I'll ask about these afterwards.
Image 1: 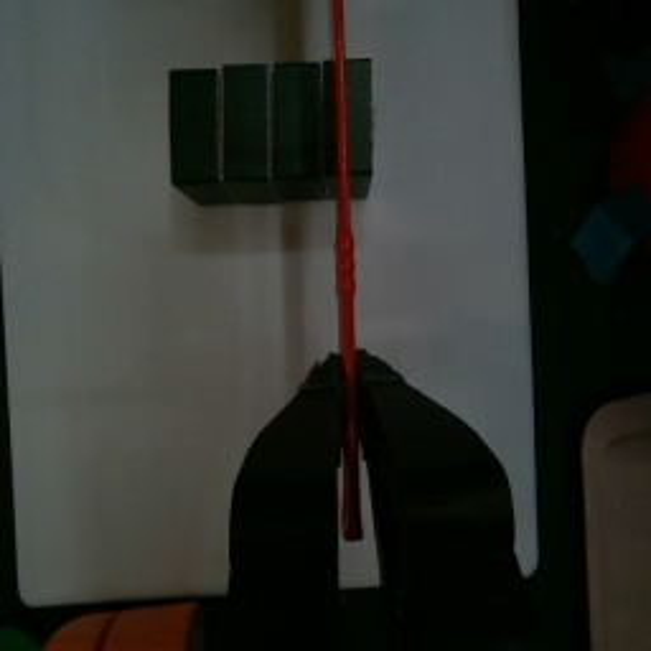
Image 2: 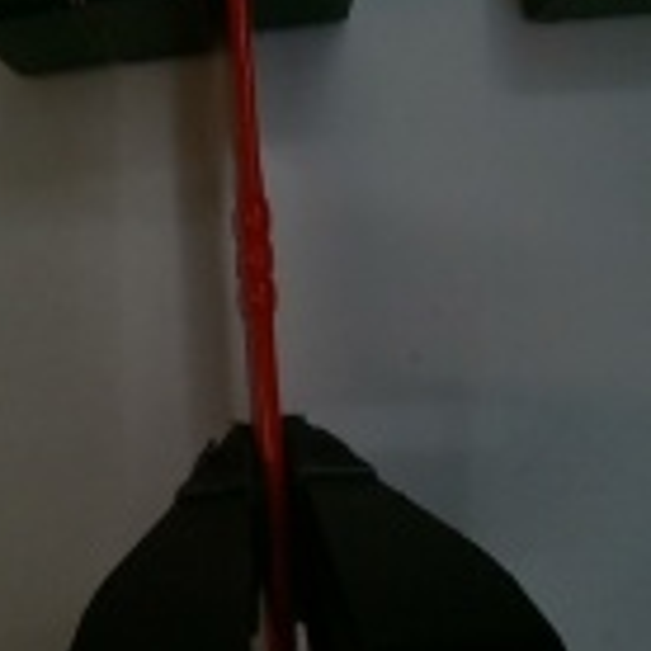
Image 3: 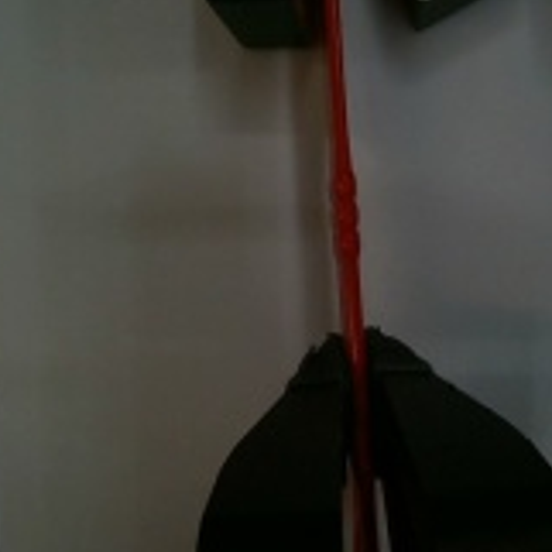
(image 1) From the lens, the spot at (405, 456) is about 80 millimetres away.
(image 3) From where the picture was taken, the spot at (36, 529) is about 177 millimetres away.
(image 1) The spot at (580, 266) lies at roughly 201 millimetres from the camera.
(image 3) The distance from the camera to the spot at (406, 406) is 96 millimetres.
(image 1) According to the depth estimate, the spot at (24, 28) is 206 millimetres from the camera.
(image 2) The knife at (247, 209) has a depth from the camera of 122 millimetres.
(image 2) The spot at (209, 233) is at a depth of 160 millimetres.
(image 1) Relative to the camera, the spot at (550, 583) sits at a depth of 204 millimetres.
